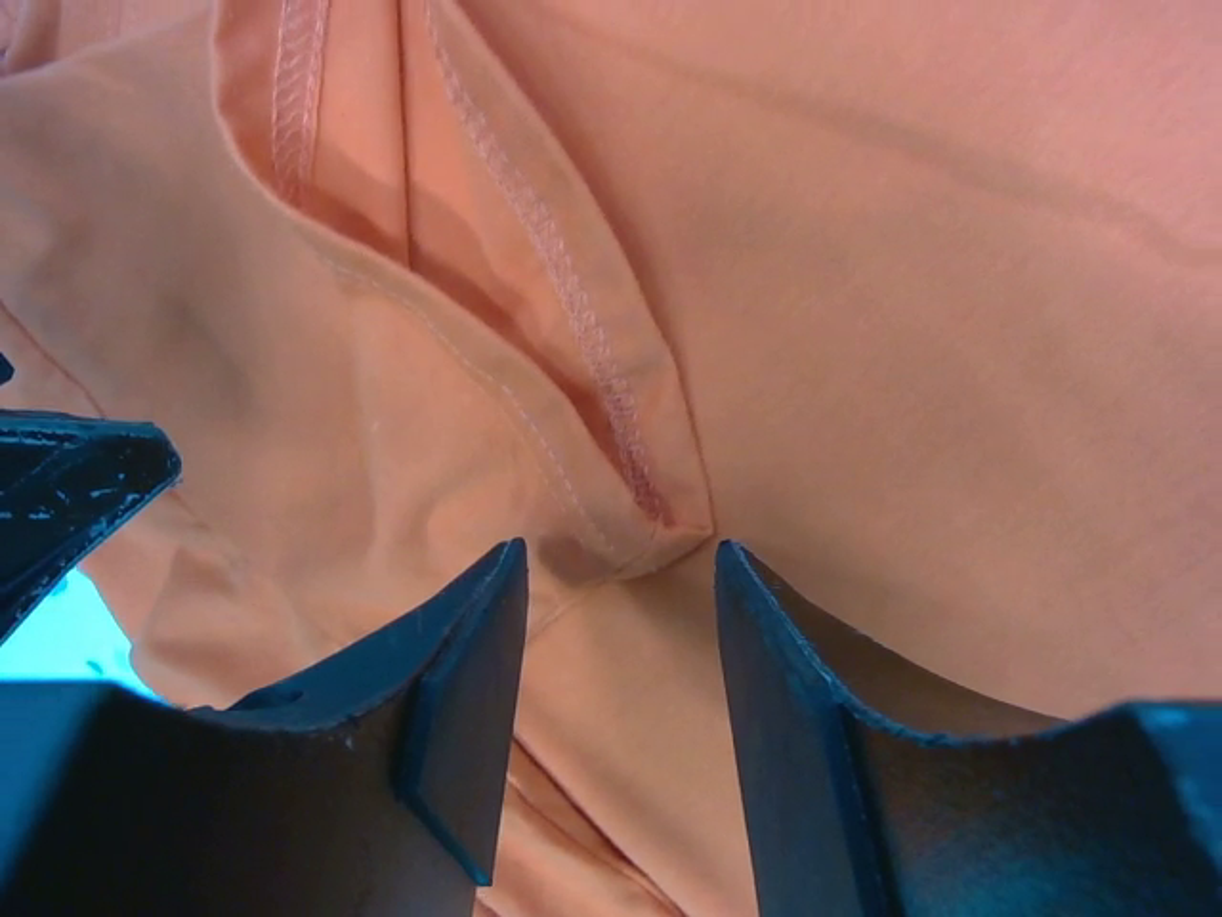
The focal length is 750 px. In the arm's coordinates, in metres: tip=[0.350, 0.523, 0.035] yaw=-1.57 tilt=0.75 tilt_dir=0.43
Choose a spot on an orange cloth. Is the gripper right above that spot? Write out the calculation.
Orange cloth: pixel (842, 287)
Spot straight below the gripper: (639, 544)
Error right in the image: about 0.039 m
Error up in the image: about 0.053 m
Image right, in the arm's axes = (cos(yaw), sin(yaw)) = (cos(-1.57), sin(-1.57)) = (0.001, -1.000)
Image up, in the arm's axes = (-sin(yaw), cos(yaw)) = (1.000, 0.001)
Move = error right * image right + error up * image up = 0.039 * (0.001, -1.000) + 0.053 * (1.000, 0.001) = (0.053, -0.039) m
New position = tip + move = (0.350, 0.523) + (0.053, -0.039) = (0.403, 0.484) m
Length of the move = sqrt(0.053^2 + (-0.039)^2) = 0.066 m
Lined up (within 0.02 m)? 0.066 >= 0.02, so no
